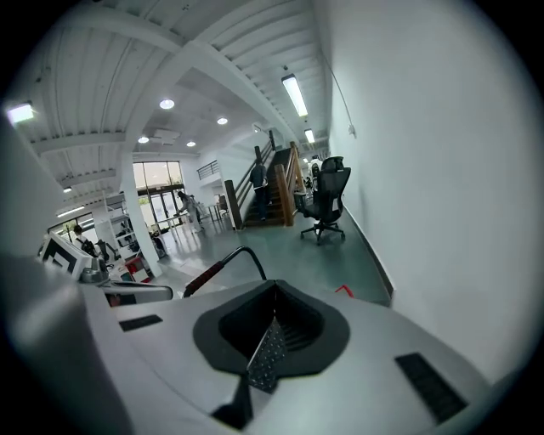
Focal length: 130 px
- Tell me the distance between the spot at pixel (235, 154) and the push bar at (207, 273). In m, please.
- 3.62m.
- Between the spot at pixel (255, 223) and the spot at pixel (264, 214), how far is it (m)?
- 0.32m.
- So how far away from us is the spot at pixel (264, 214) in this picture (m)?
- 3.18m.
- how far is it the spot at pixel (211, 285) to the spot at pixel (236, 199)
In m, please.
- 2.27m.
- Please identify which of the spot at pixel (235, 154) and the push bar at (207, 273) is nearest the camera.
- The push bar at (207, 273).
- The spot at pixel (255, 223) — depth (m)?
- 3.14m.
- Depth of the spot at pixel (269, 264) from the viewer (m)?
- 1.45m.
